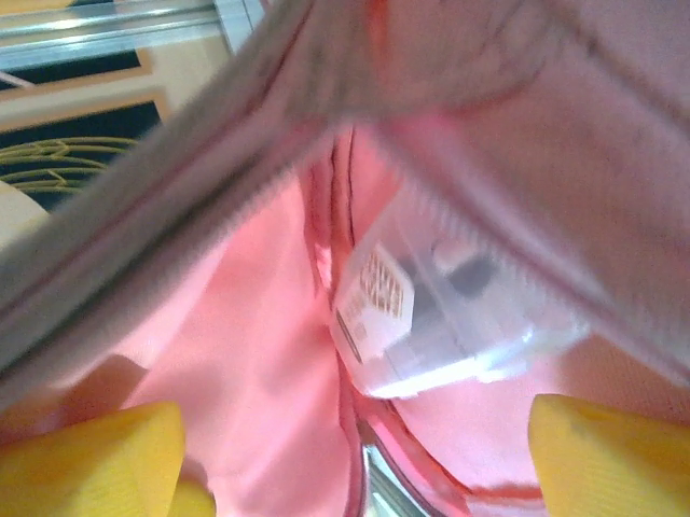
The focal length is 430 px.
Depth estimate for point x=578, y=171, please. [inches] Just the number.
2.9
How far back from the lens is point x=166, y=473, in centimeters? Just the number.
8.6
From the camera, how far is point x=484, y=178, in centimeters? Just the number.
7.7
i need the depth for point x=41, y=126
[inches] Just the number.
20.7
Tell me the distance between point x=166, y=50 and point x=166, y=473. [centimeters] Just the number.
62.4
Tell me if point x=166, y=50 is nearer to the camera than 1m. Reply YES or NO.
YES
